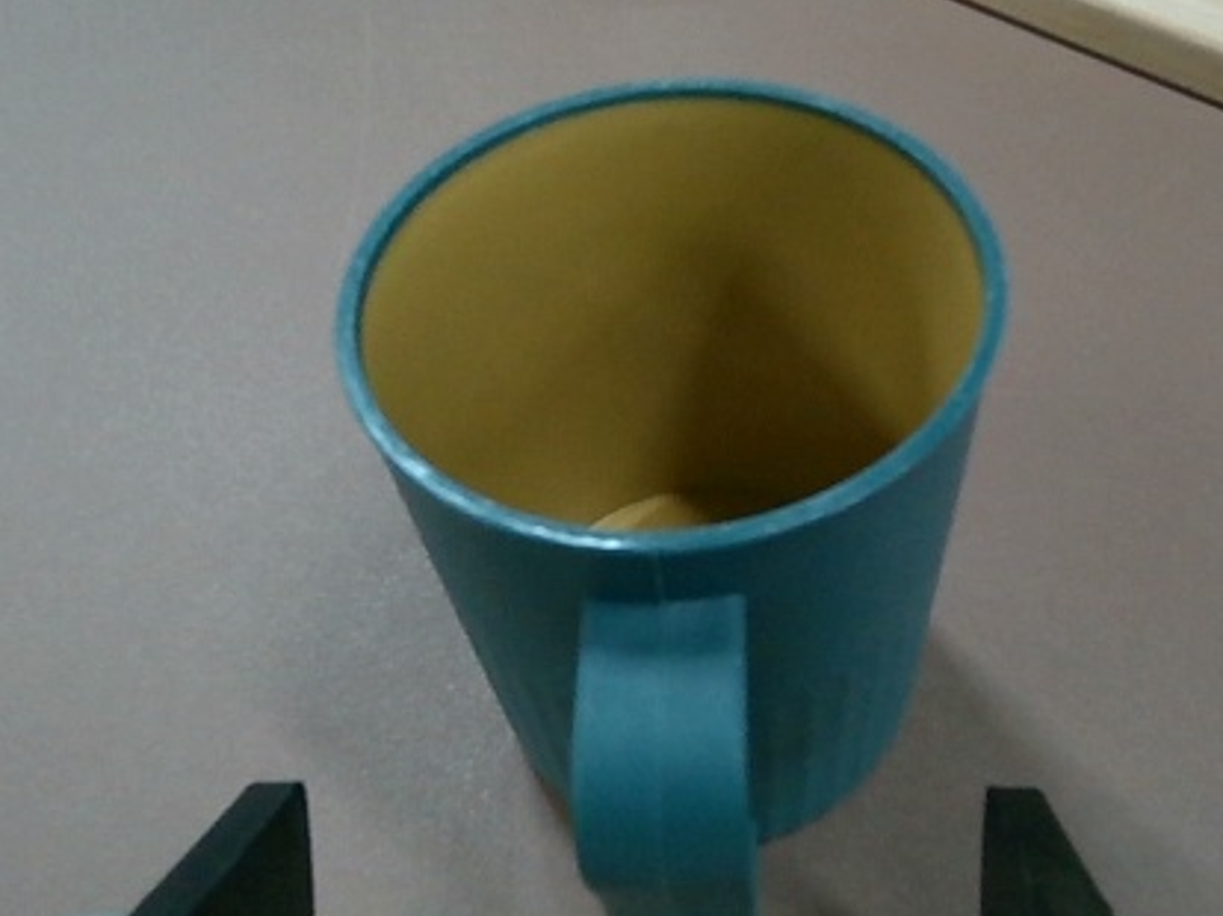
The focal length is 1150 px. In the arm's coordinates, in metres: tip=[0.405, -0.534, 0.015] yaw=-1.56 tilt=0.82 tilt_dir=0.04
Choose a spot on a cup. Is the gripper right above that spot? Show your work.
Cup: pixel (677, 409)
Spot straight below the gripper: (646, 853)
Gap right in the picture ≈ 0.005 m
Gap up in the picture ≈ 0.082 m
Picture right, in the arm's axes = (cos(yaw), sin(yaw)) = (cos(-1.56), sin(-1.56)) = (0.011, -1.000)
Picture up, in the arm's axes = (-sin(yaw), cos(yaw)) = (1.000, 0.011)
Move = gap right × picture right + gap up × picture up = 0.005 × (0.011, -1.000) + 0.082 × (1.000, 0.011) = (0.082, -0.004) m
Target = tip + move = (0.405, -0.534) + (0.082, -0.004) = (0.487, -0.538) m
Length of the move = √(0.082² + (-0.004)²) = 0.082 m
Lined up (within 0.02 m)? 0.082 ≥ 0.02, so no
